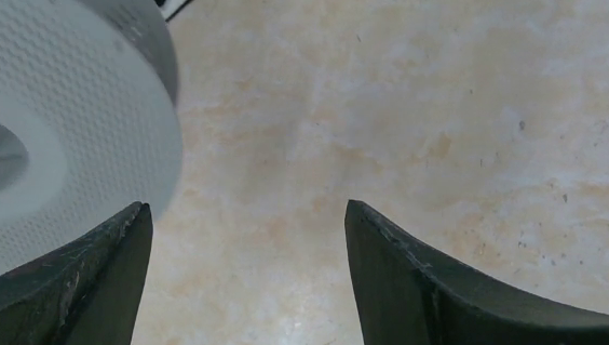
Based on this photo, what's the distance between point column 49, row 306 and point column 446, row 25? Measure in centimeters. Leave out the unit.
37.6
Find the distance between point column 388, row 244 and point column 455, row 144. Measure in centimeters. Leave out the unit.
27.5
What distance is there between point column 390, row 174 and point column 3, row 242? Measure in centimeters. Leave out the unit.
27.5
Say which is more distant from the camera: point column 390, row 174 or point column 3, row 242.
point column 390, row 174
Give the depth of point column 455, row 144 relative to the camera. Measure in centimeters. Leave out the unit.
36.4
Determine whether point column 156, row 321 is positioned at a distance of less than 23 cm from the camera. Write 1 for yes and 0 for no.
0
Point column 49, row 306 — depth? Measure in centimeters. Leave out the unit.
7.3
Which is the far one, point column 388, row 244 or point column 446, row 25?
point column 446, row 25
